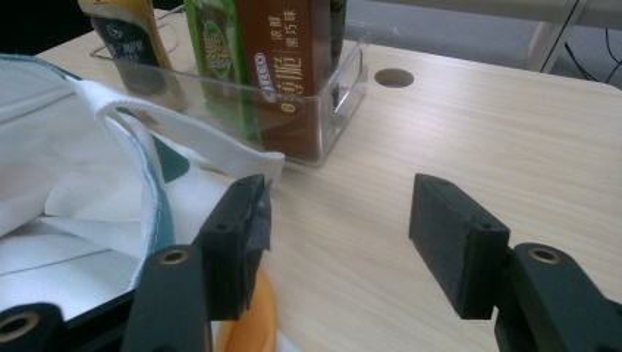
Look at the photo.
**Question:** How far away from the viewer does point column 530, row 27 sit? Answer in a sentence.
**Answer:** The range from the camera to point column 530, row 27 is 196.1 centimetres.

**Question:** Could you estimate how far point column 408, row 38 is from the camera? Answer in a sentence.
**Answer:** From where the picture was taken, point column 408, row 38 is about 193.2 centimetres away.

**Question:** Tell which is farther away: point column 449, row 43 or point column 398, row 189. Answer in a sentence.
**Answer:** Of point column 449, row 43 and point column 398, row 189, the one with the larger depth is point column 449, row 43.

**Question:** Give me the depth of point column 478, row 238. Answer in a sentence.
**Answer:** The distance between the lens and point column 478, row 238 is 6.9 centimetres.

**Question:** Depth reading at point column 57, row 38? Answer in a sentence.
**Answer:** The depth of point column 57, row 38 is 112.2 centimetres.

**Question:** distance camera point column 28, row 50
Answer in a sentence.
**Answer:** Seen from the camera, point column 28, row 50 lies at a depth of 105.6 centimetres.

